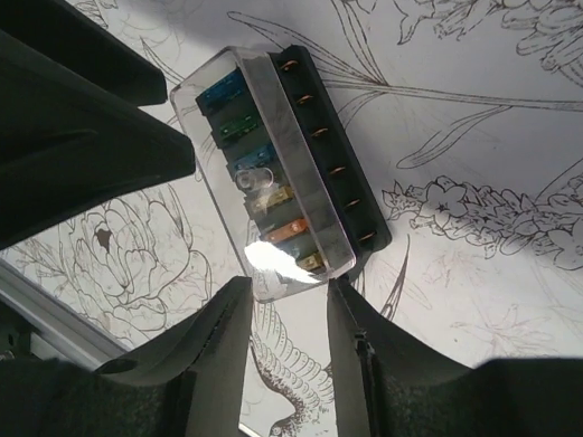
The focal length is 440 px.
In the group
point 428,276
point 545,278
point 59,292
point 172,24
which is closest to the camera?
point 545,278

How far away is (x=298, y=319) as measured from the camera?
227 mm

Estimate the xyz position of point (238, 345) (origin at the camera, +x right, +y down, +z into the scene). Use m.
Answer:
(-0.013, 0.032, 0.108)

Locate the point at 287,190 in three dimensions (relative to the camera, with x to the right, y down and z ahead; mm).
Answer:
(-2, -11, 171)

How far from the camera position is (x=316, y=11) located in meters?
0.185

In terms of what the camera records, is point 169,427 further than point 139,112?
No

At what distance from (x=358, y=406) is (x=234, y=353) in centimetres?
3.6

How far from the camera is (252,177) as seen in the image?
17.6cm

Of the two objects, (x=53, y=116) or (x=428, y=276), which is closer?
(x=53, y=116)

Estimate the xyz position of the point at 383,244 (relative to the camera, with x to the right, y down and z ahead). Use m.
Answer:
(0.039, 0.011, 0.188)

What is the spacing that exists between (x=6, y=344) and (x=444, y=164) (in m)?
0.373

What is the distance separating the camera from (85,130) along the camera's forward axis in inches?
4.98

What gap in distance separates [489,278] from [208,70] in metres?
0.141

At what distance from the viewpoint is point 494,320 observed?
0.179 meters

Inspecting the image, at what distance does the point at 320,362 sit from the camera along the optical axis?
226mm

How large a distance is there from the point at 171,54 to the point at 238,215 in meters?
0.098

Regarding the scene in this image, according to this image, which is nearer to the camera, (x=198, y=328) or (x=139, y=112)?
(x=198, y=328)

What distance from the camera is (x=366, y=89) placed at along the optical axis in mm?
182

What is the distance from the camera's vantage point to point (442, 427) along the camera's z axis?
4.3cm

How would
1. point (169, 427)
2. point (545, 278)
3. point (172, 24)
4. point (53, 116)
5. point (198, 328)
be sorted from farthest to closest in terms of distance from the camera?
point (172, 24), point (545, 278), point (53, 116), point (198, 328), point (169, 427)

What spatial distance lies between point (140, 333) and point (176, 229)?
88 millimetres

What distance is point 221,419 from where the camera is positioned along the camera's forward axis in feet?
0.276

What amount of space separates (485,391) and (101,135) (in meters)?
0.125
